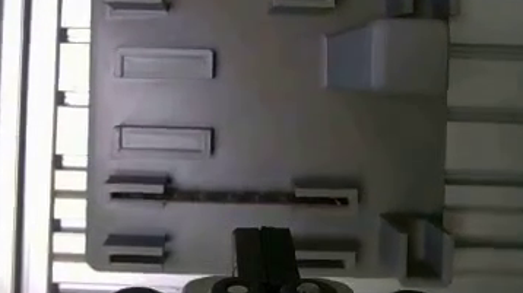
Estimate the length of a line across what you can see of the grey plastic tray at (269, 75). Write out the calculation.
Real size ≈ 21.5 cm
Edge pixels: (91, 103), (446, 112)
Size in the image = √((446 - 91)² + (112 - 103)²) = 355 px
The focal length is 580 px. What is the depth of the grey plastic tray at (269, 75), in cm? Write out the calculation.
Distance from the camera = focal length × real size / size in the image = 580 × 21.5 / 355 = 35.1 cm
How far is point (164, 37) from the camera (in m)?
0.348
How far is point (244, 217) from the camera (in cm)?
34.8
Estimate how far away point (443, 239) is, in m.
0.316
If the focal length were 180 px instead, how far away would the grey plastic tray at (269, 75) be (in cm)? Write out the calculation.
Distance from the camera = focal length × real size / size in the image = 180 × 21.5 / 355 = 10.9 cm
